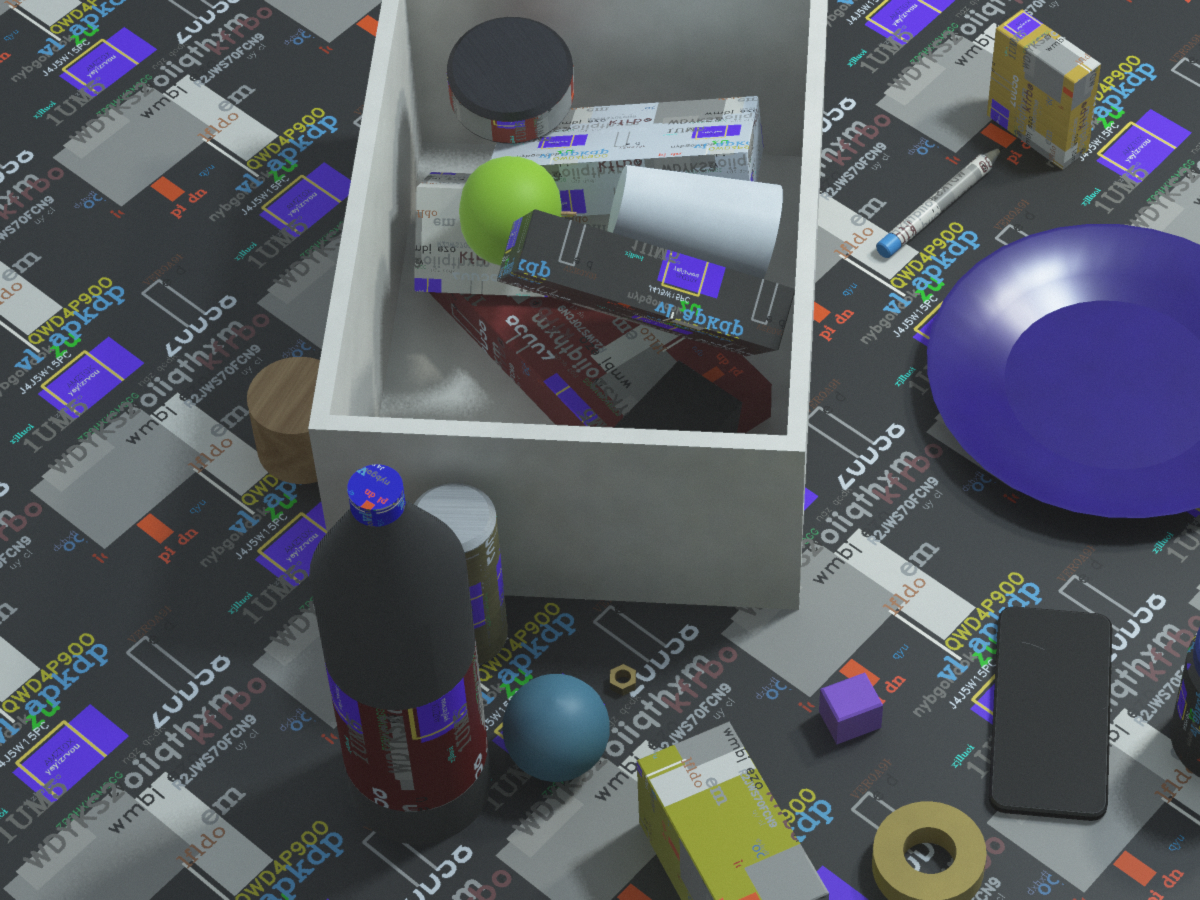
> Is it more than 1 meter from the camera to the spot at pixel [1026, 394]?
yes
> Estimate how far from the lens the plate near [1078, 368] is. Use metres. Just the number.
2.05
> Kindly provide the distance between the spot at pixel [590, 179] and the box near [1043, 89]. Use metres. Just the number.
0.35
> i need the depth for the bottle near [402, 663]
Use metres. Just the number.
1.69
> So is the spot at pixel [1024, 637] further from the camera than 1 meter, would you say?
yes
